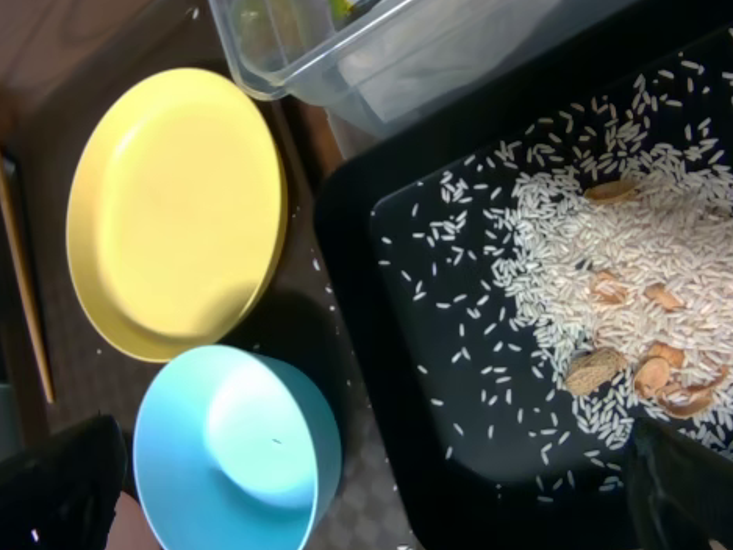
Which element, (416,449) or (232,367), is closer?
(416,449)

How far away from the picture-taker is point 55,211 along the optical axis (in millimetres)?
391

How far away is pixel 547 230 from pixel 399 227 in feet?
0.243

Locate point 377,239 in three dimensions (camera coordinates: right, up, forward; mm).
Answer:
(6, 19, 270)

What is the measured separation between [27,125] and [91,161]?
0.109 m

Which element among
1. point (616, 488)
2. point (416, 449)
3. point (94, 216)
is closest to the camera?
point (616, 488)

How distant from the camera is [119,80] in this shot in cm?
36.5

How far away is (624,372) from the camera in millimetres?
212

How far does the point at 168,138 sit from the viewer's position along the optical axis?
337 mm

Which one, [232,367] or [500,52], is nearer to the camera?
[500,52]

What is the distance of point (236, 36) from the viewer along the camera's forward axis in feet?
0.625

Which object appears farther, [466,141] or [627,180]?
[466,141]

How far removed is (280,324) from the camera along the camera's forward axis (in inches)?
11.54

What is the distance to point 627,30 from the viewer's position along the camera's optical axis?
0.643 feet

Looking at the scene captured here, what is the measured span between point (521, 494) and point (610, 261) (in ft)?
0.367

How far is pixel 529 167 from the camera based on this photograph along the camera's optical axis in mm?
235

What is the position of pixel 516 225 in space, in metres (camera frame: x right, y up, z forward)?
(0.070, 0.023, 0.236)

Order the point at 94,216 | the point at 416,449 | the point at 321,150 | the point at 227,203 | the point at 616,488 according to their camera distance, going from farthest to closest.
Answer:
the point at 94,216 → the point at 227,203 → the point at 321,150 → the point at 416,449 → the point at 616,488

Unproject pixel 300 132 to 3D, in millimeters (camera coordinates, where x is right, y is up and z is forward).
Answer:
(-38, 83, 293)

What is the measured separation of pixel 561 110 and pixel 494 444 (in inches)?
6.19

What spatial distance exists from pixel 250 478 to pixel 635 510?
0.796 feet

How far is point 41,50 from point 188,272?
0.265 metres

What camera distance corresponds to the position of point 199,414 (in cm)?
29.5
